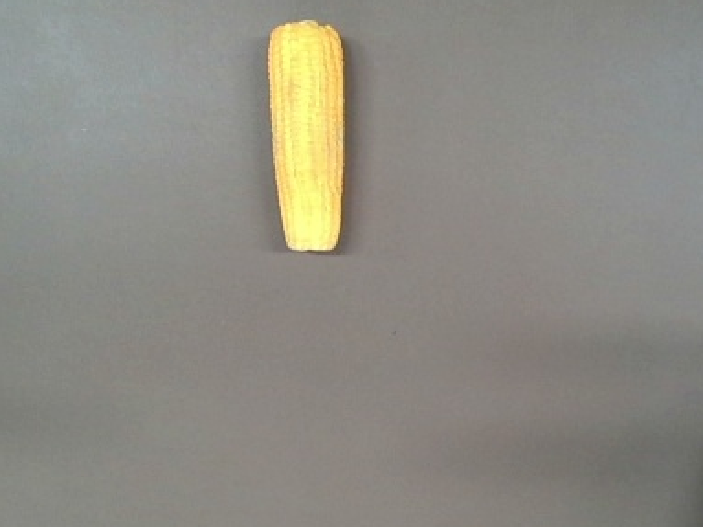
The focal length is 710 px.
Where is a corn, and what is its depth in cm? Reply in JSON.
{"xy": [307, 101], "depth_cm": 47.4}
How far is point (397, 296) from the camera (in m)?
0.55
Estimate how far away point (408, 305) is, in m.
0.55
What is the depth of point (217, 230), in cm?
53.9
